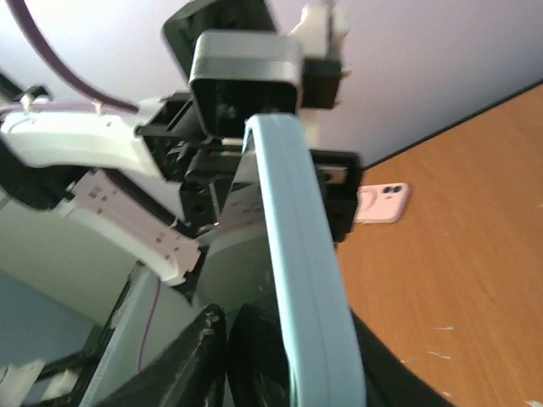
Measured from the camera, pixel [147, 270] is 980 millimeters away.
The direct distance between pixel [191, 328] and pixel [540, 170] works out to 499 millimeters.
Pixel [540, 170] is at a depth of 415 millimeters.
